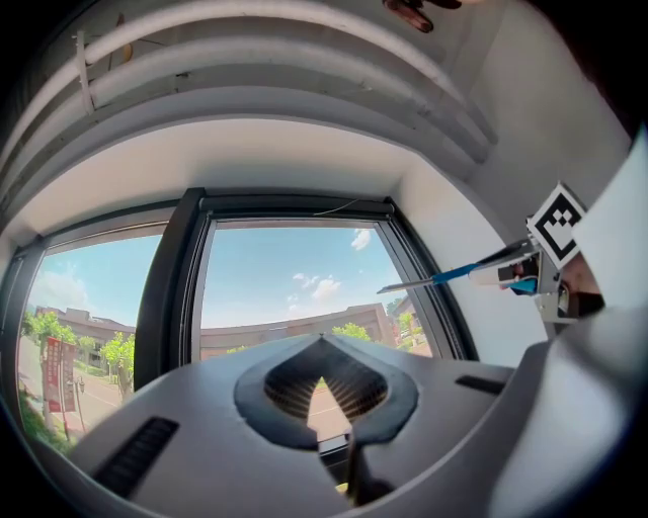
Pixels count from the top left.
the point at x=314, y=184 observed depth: 24.0 inches.
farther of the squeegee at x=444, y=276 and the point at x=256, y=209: The point at x=256, y=209.
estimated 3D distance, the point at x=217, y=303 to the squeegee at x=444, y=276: 21.7 inches.
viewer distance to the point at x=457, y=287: 17.5 inches.
